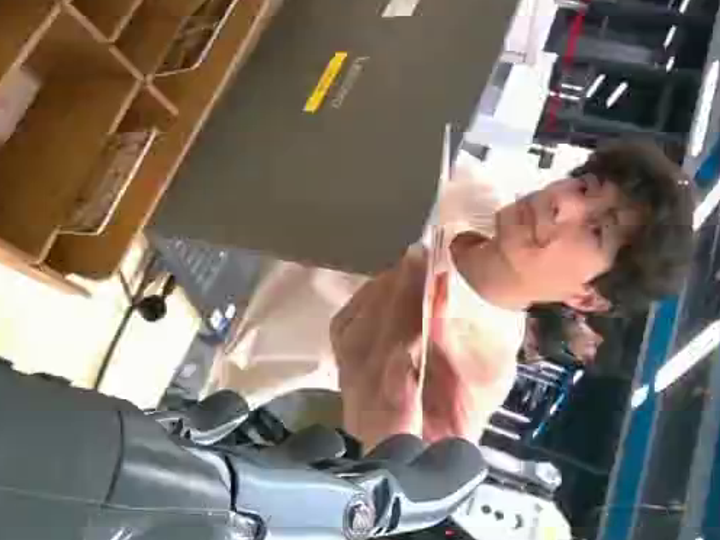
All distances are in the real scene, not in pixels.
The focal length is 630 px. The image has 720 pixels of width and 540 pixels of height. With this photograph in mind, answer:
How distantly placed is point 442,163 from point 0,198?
11.38 inches

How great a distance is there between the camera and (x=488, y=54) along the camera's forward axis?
506mm

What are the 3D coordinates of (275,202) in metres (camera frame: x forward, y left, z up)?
(0.498, 0.068, 0.054)

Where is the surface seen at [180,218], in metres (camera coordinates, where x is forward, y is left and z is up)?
(0.525, 0.152, 0.044)

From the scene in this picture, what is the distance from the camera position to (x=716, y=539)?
12.583ft

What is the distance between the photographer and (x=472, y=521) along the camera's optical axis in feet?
6.63

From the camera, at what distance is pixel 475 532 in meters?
2.00

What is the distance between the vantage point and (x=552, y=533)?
198.5cm

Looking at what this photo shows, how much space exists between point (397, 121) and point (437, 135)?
0.133ft

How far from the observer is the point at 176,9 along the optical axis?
1.061 ft

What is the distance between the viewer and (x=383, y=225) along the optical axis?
1.466ft

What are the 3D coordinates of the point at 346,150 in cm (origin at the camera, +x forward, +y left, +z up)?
(50.2, 1.1, 9.5)

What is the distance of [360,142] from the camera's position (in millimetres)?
501

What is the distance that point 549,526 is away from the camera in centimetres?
199.7

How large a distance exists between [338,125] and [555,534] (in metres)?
1.85
